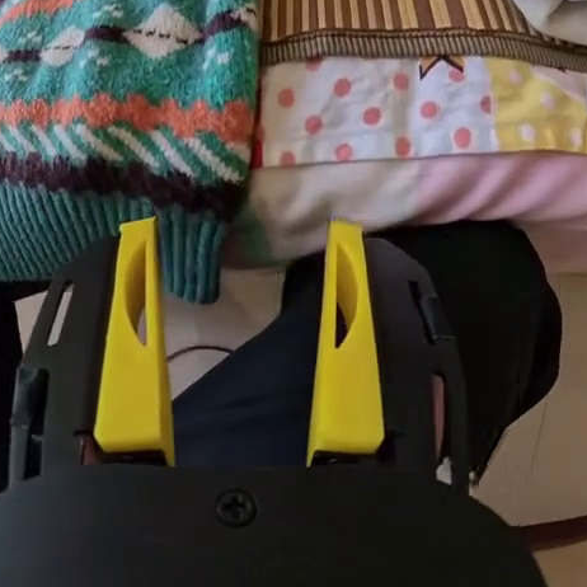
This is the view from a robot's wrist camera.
From the viewpoint of this photo, the surface at x=431, y=24 is 0.15 m away.
From the viewpoint of this photo, the patterned sweater at x=57, y=31 is 0.16 m away.
The surface at x=360, y=202 is at a depth of 0.18 m.
The nearer to the camera, of the surface at x=336, y=34 and the surface at x=313, y=242, is the surface at x=336, y=34.
Looking through the camera, the surface at x=445, y=34 is about 0.15 m away.
Along the camera's viewing axis, the surface at x=422, y=78 is 0.16 m out.
The surface at x=57, y=95 sits 0.17 m from the camera.
